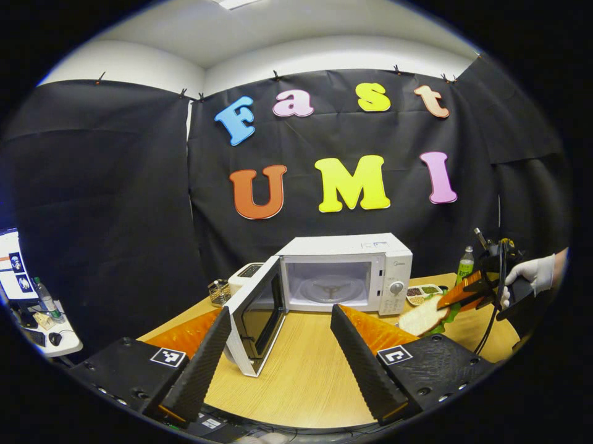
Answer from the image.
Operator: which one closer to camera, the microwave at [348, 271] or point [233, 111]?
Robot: the microwave at [348, 271]
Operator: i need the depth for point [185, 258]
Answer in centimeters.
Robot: about 101.0 centimeters
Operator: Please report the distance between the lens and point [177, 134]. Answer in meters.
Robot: about 0.949 meters
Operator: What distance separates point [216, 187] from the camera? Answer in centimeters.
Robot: about 105.2 centimeters
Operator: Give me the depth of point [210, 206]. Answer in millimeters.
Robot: about 1058 millimeters
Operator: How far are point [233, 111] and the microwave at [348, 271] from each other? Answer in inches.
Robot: about 46.9 inches
